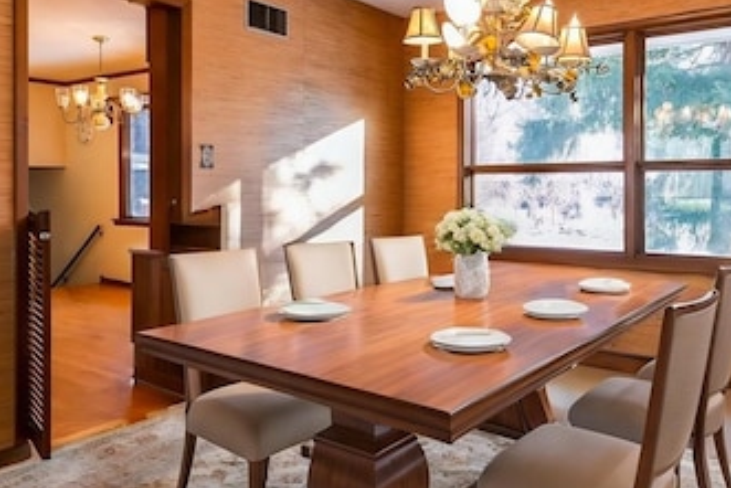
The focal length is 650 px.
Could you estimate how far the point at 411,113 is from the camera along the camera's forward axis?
5617mm

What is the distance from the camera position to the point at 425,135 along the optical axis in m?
5.54

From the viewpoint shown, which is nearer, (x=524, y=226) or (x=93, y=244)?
(x=524, y=226)

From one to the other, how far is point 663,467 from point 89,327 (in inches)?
209

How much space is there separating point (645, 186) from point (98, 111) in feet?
17.4

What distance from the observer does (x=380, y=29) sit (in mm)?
5335

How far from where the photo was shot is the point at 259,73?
4.33 m

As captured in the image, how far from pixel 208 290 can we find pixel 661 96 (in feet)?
11.3

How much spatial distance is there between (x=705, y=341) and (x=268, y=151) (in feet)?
10.6

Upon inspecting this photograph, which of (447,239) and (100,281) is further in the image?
(100,281)

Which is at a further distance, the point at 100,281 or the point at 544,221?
the point at 100,281

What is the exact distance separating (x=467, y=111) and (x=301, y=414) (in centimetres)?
357

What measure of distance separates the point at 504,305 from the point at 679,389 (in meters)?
0.98

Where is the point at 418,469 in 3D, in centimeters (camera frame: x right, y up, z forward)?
(17, -70, 211)

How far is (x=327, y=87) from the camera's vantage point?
4855 millimetres

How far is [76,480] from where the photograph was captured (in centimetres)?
296

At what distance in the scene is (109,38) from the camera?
6293mm

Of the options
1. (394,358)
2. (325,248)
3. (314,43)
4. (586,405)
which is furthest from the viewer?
(314,43)

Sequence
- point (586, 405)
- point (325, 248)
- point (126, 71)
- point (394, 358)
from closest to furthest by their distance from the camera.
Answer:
point (394, 358) < point (586, 405) < point (325, 248) < point (126, 71)

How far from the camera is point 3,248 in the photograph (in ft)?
10.2

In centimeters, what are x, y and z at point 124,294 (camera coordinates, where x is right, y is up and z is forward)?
(-275, -55, 759)

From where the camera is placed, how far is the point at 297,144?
4.65m

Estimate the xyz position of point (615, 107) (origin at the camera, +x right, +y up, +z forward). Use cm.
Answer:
(183, 101, 462)
